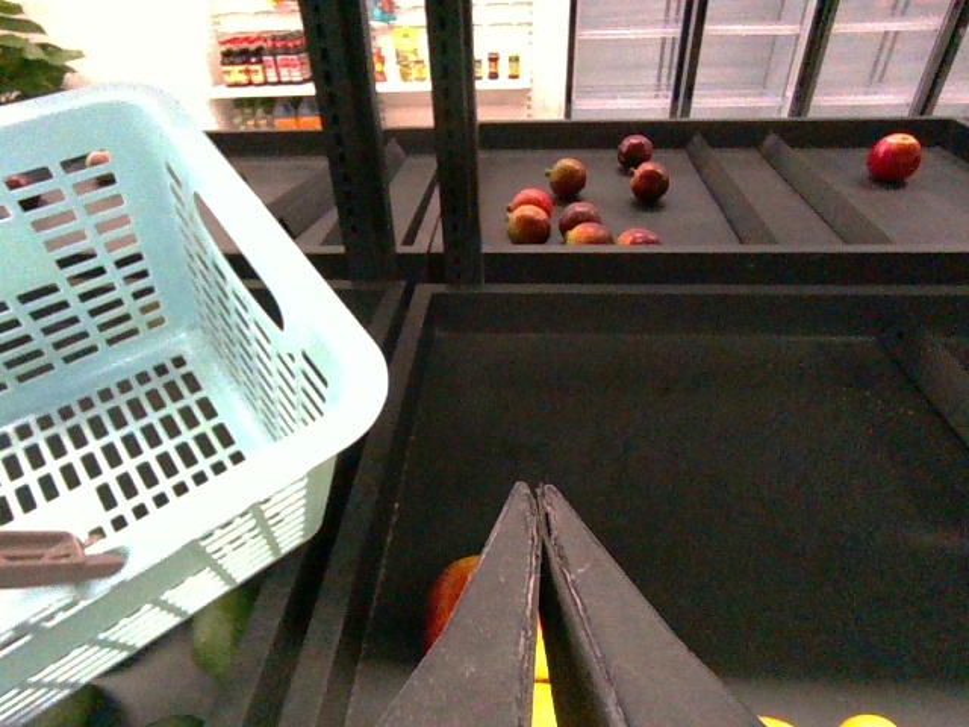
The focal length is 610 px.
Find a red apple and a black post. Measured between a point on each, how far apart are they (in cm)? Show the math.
Red apple: pixel (894, 158), depth: about 122.1 cm
Black post: pixel (338, 26), depth: about 67.7 cm
Gap in the image plane: about 100.3 cm
Depth gap = 122.1 - 67.7 = 54.4 cm
Straight-line distance = sqrt(gap in the image plane^2 + depth gap^2) = sqrt(100.3^2 + 54.4^2) = 114.1 cm
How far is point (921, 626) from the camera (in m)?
0.517
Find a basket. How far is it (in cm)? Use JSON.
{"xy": [176, 424], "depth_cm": 44.2}
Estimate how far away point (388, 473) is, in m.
0.609
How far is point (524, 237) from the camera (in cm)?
106.8
